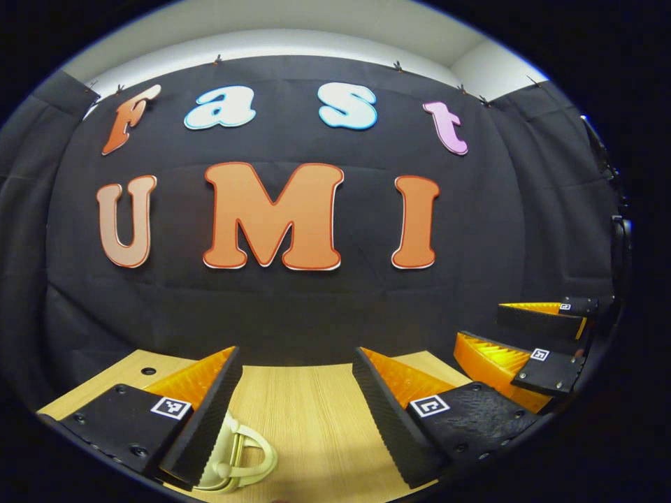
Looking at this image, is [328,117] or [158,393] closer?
[158,393]

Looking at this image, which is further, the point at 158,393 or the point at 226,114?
the point at 226,114

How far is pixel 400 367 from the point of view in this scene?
110 millimetres

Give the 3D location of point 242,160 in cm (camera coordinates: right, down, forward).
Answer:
(-24.7, -29.1, 53.2)

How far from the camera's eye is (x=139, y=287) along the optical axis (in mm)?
494

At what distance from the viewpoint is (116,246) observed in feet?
1.477

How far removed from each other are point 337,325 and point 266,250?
0.327m

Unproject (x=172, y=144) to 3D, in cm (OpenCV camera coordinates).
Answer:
(-47.5, -38.3, 47.5)

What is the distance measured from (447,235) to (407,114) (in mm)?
505

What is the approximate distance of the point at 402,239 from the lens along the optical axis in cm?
65.3

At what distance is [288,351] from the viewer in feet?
2.024

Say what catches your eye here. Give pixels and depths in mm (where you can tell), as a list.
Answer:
- wooden table (303, 419): 383 mm
- cream looped handle (270, 454)

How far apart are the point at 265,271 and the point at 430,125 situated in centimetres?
83.6

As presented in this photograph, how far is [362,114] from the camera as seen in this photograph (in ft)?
1.948

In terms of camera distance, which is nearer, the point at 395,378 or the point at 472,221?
the point at 395,378

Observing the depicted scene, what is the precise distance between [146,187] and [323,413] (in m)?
0.865

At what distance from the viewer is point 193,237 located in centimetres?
52.0

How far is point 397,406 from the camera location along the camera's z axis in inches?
2.74
